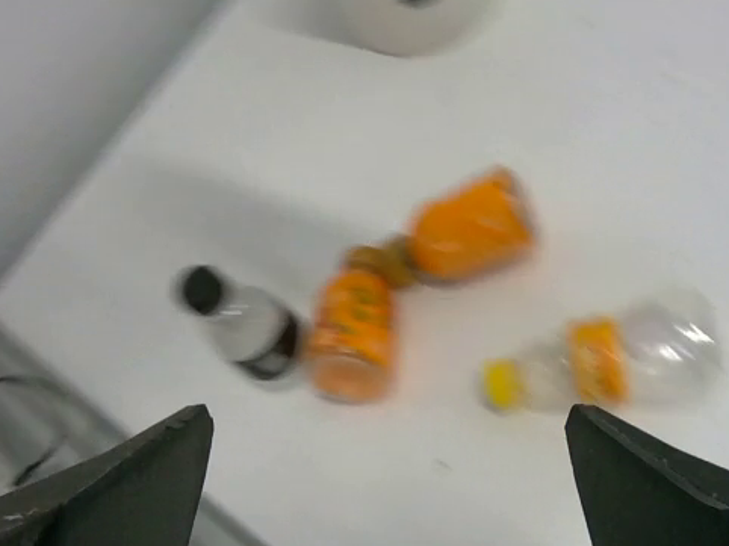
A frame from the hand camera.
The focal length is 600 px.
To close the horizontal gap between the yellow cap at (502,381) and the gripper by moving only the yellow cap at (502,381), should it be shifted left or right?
left
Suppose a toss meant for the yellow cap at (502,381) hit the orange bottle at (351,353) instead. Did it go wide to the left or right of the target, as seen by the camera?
left
